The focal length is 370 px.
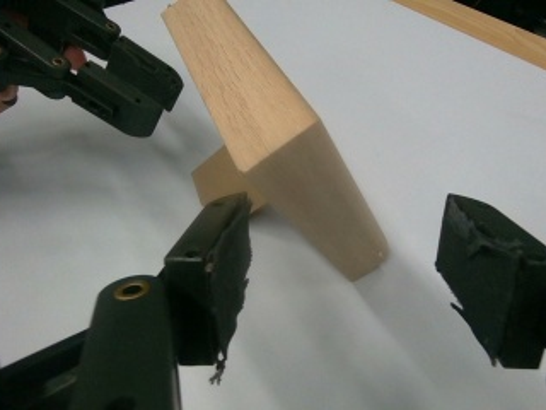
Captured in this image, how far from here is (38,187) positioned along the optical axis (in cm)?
27.7

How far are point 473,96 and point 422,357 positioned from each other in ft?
0.76

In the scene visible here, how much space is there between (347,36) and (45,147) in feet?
0.96

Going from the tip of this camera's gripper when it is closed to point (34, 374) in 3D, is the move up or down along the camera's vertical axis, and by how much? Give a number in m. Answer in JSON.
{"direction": "down", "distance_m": 0.021}

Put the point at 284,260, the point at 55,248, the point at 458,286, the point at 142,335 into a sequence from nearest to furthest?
1. the point at 142,335
2. the point at 458,286
3. the point at 284,260
4. the point at 55,248

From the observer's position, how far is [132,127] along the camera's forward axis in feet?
0.64

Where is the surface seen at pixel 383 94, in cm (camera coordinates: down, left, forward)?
(-9.5, -9.5, 31.1)

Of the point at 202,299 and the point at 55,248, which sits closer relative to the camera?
the point at 202,299

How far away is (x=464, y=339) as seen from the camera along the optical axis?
17.9 cm

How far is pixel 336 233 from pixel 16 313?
0.603 ft

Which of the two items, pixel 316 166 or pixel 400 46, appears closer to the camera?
pixel 316 166

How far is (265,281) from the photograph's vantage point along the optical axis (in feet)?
0.70

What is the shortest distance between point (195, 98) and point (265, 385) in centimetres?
24.2

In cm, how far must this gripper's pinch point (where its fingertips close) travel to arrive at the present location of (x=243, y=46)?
7.8

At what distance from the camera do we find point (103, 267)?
229 millimetres

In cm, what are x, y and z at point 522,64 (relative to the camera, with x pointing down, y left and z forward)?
(-13.2, -23.3, 32.3)

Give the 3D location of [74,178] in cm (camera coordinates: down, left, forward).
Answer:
(-1.9, 14.1, 27.9)

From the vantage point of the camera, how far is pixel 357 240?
0.17 meters

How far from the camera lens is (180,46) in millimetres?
158

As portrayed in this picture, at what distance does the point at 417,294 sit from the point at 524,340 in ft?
0.44

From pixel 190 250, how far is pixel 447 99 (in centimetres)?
29.6

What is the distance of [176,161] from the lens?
0.28 m

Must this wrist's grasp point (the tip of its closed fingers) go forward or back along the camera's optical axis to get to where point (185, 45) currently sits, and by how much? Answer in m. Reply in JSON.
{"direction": "forward", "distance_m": 0.047}

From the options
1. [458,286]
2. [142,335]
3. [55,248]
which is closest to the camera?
[142,335]

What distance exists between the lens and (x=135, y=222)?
0.25 meters

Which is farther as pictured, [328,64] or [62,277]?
[328,64]

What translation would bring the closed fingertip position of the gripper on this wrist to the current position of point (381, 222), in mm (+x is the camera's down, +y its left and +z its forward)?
(5, -49, 118)
